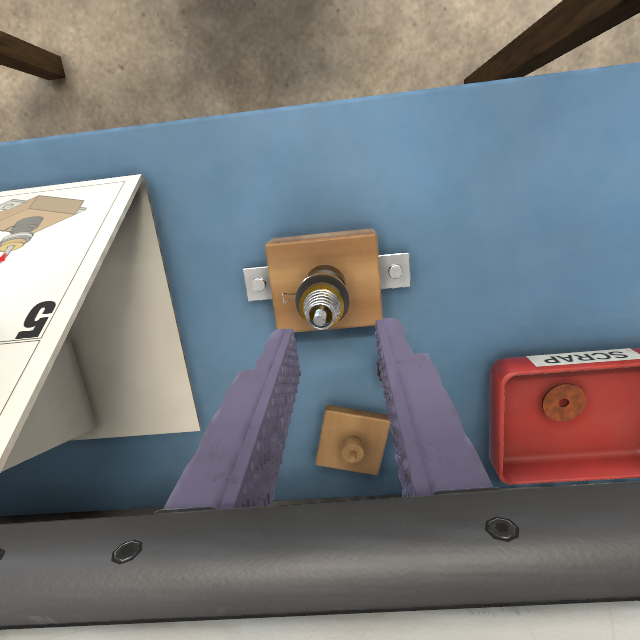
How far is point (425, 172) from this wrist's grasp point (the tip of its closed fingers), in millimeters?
144

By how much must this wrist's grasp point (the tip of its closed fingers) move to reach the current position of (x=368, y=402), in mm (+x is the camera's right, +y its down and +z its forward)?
(29, 50, 128)

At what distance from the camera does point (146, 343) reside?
326 millimetres

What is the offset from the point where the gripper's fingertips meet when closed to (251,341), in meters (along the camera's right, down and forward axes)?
(-0.058, 0.003, 0.117)

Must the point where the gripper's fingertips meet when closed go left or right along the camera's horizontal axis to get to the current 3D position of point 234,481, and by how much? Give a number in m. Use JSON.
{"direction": "left", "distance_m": 0.028}

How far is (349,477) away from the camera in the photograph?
35.7cm

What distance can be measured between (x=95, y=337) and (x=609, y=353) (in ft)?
1.198

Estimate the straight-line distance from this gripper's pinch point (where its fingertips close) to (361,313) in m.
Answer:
0.081

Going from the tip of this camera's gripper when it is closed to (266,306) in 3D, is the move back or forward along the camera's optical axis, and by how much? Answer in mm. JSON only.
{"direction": "forward", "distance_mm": 108}

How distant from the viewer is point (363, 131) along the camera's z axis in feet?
0.910

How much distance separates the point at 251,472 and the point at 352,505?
43 millimetres

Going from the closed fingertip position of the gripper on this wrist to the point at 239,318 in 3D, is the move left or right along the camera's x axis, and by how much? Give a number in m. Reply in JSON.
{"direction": "left", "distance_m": 0.066}

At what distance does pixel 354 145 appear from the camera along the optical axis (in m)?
0.280

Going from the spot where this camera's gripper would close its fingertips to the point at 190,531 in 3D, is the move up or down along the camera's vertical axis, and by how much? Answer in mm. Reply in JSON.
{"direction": "down", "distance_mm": 22}

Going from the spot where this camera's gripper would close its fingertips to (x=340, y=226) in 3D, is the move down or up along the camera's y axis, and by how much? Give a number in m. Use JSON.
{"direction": "up", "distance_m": 0.076}

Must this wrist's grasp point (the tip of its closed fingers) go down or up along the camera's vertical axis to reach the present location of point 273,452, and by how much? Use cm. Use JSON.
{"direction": "down", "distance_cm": 2.7}

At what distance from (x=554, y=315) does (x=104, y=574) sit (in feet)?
1.028

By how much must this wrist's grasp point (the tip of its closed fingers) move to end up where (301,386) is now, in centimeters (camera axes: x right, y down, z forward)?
(-2.2, 3.7, 12.6)

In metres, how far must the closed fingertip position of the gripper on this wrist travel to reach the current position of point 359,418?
0.137

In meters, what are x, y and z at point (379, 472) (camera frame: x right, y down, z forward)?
(0.048, 0.122, 0.354)
